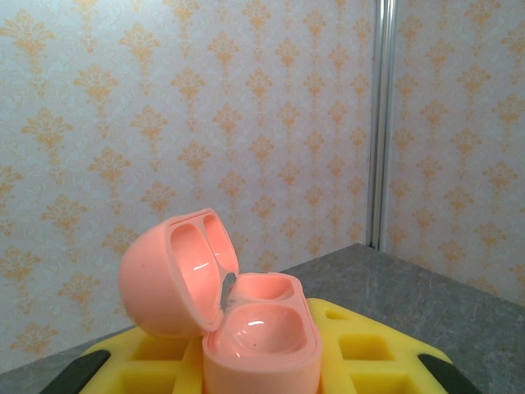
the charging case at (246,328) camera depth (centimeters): 7
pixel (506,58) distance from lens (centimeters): 58
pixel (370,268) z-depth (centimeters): 73
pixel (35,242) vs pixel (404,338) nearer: pixel (404,338)
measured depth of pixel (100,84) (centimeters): 47
